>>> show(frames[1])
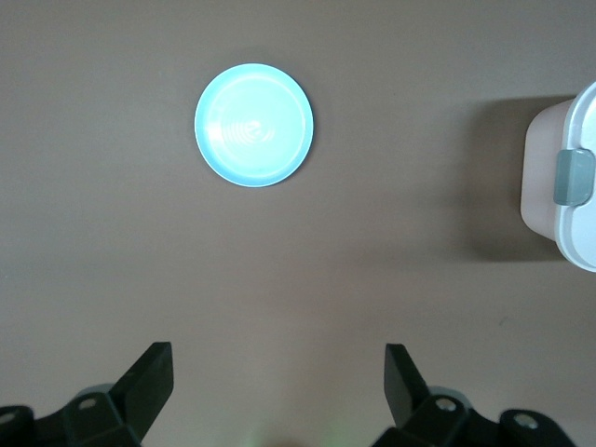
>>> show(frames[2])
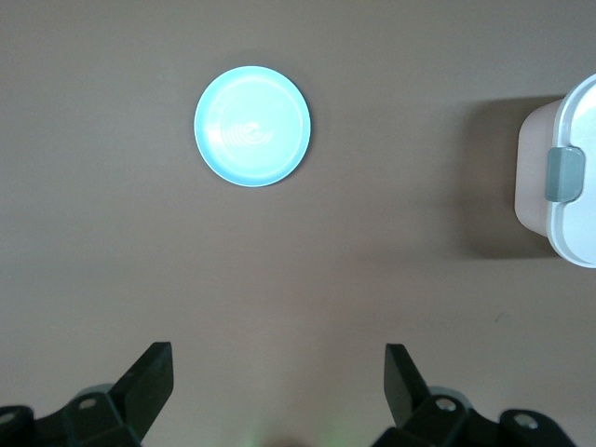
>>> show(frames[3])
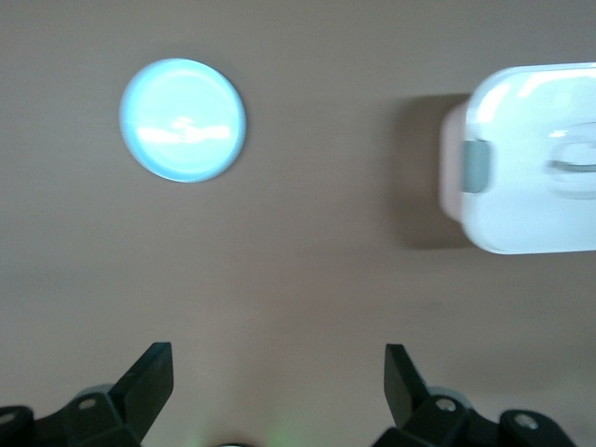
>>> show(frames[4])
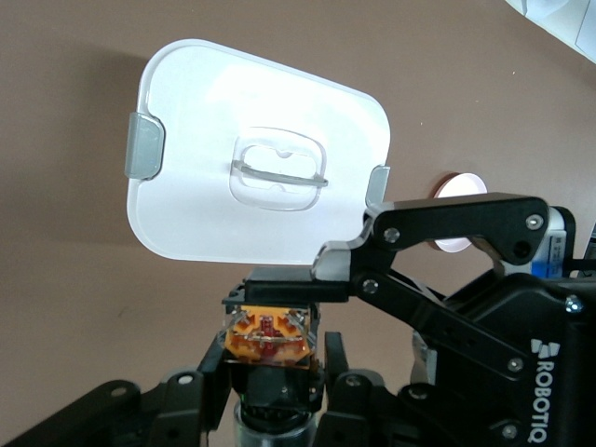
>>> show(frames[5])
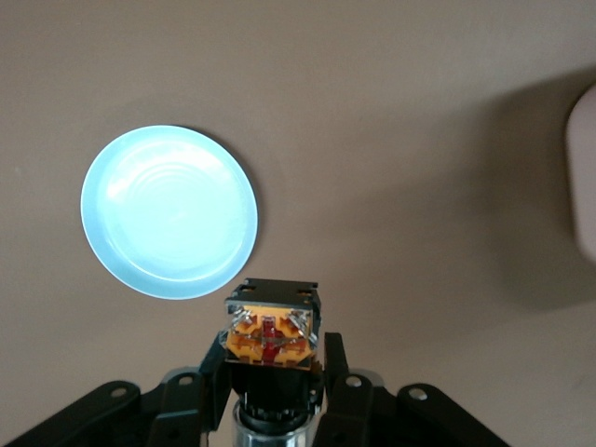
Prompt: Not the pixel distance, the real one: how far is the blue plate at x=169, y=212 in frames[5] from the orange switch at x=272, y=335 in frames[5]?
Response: Close to 29.7 centimetres.

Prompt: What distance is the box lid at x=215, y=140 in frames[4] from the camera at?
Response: Somewhere near 39.3 centimetres.

